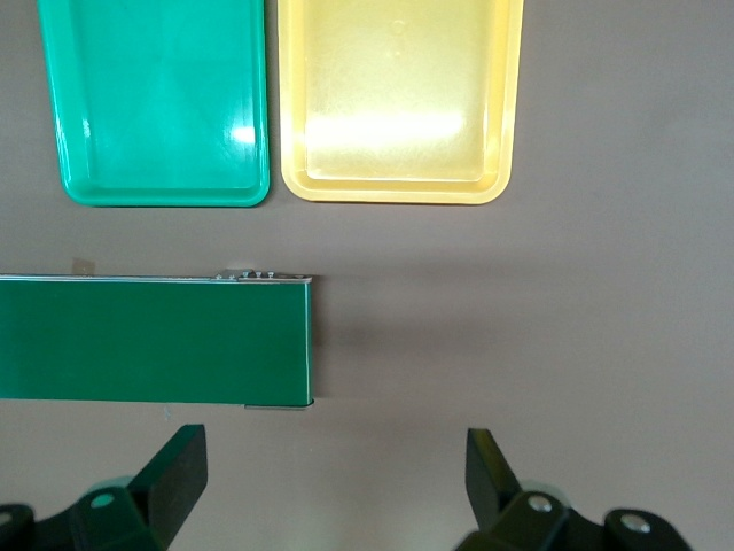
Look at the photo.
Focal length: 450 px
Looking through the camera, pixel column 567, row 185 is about 21.1 inches away.
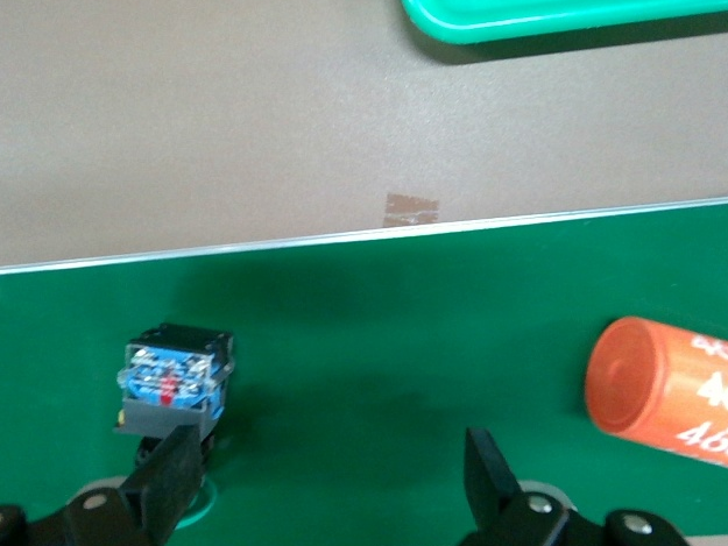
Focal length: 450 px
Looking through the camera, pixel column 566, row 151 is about 9.5 inches away.
